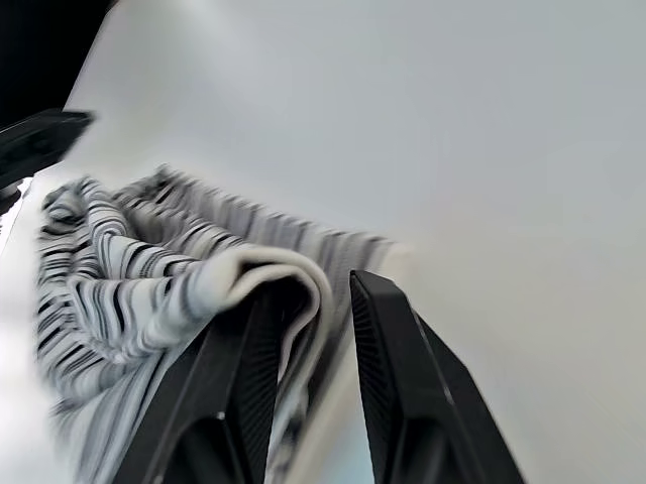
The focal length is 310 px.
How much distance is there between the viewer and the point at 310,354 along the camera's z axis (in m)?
0.101

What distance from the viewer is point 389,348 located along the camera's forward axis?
0.061 m

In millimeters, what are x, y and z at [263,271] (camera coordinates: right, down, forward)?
(-13, 3, 72)

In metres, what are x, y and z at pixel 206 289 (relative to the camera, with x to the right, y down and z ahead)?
(-0.025, 0.007, 0.066)

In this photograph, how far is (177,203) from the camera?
0.189m

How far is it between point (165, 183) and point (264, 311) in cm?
18.1

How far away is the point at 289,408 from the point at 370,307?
5.0cm

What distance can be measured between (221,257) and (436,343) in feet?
0.164

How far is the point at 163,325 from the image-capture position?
83 mm

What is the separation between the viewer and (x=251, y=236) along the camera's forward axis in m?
0.148

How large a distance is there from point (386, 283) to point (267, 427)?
4.5cm

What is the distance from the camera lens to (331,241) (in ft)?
0.408

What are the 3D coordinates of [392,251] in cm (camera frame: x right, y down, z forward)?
(2.6, -0.3, 11.2)

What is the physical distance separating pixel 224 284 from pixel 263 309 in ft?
0.033

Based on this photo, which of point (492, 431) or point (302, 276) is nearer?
point (492, 431)

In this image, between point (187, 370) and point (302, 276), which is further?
point (302, 276)

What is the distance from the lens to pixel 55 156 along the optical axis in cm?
19.1

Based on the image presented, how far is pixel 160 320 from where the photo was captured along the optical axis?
0.271 feet

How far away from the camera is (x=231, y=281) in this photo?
0.221 ft

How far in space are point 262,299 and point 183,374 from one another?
0.069 ft
